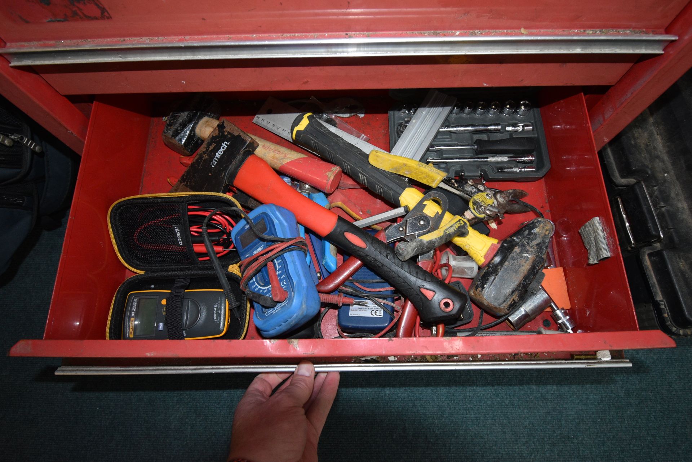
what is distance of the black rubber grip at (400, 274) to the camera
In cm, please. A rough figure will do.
45

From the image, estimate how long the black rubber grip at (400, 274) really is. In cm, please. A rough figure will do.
16

